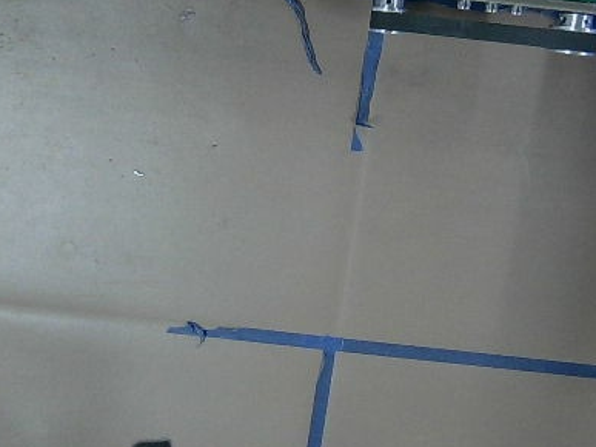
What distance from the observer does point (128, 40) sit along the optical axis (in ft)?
1.468

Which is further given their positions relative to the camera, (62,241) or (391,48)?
(62,241)

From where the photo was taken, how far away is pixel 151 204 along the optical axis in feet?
1.565

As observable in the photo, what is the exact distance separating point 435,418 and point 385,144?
0.204 m

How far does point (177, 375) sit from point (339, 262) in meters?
0.140

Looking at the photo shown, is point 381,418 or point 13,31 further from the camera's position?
point 381,418

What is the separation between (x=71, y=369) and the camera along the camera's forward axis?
20.17 inches

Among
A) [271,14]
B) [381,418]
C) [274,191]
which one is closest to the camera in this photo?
[271,14]

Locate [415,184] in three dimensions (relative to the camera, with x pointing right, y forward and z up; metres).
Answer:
(0.077, 0.469, 0.026)

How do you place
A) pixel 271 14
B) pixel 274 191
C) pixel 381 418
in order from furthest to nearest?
1. pixel 381 418
2. pixel 274 191
3. pixel 271 14

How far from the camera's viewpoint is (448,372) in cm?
50.6

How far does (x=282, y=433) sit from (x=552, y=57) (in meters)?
0.318

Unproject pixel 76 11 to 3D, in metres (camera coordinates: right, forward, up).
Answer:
(-0.136, 0.443, 0.130)

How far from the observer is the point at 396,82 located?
0.450 metres

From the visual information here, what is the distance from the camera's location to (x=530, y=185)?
0.467 meters

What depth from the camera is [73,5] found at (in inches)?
17.41

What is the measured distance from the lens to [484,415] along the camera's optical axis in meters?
0.515

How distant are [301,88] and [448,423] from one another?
261mm

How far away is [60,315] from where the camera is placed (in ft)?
1.644

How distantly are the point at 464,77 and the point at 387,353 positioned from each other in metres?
0.197

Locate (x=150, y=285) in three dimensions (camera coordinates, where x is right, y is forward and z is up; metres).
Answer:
(-0.100, 0.493, -0.042)

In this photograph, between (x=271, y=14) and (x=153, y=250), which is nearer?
(x=271, y=14)

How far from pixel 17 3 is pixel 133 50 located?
74mm
